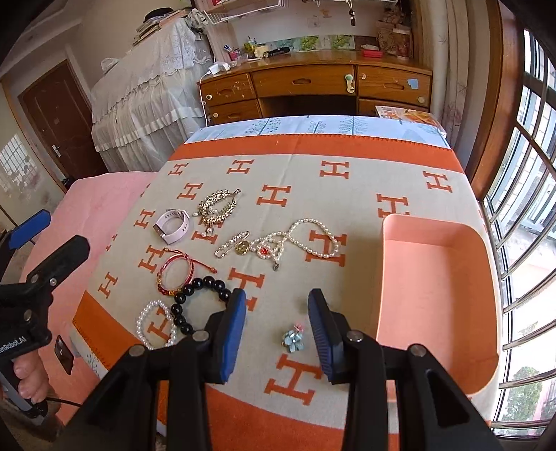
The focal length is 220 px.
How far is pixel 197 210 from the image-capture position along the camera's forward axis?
34.7 cm

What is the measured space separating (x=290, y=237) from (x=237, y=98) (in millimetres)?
1043

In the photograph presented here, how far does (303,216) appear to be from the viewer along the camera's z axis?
0.289 m

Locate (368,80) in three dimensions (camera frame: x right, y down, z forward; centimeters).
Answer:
(38.4, -62.7, 72.2)

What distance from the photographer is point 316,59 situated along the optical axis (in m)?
0.749

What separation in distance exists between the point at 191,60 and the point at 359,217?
4.517 ft

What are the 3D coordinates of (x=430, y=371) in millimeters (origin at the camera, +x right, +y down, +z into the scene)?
(53, 49, 48)

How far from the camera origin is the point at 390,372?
0.059 metres

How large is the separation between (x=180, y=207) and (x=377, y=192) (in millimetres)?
327

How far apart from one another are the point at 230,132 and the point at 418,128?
46.1 centimetres

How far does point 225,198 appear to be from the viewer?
1.136 ft

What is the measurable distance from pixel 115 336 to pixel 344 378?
1.088 feet

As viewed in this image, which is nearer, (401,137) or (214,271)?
(214,271)

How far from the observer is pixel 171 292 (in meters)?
0.248

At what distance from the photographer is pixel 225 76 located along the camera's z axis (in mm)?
920

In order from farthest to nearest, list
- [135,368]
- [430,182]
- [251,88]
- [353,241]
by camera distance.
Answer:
[251,88] > [430,182] > [353,241] > [135,368]

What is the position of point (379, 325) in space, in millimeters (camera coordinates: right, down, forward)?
(78, 76, 141)

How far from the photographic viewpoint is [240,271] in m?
0.256

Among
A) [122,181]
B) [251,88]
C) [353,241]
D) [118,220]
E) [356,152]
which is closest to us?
[353,241]

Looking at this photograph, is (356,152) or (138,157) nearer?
(356,152)

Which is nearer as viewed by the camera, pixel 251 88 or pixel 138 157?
pixel 251 88

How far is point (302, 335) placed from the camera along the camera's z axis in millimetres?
190

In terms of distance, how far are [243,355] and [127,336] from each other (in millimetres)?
185
